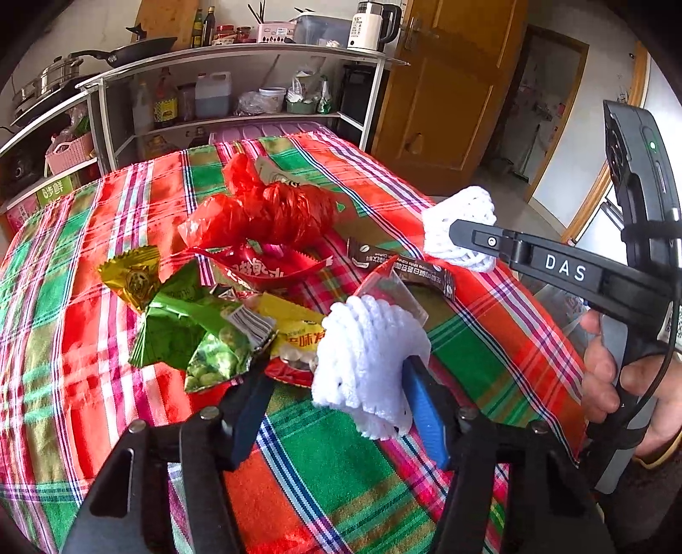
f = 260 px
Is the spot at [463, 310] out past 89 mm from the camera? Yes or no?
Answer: Yes.
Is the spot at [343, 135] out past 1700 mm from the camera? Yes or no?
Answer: No.
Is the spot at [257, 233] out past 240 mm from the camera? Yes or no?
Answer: No.
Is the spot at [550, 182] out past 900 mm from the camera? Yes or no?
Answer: Yes.
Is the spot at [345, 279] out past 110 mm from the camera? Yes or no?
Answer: Yes.
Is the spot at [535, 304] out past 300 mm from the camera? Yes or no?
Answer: No.
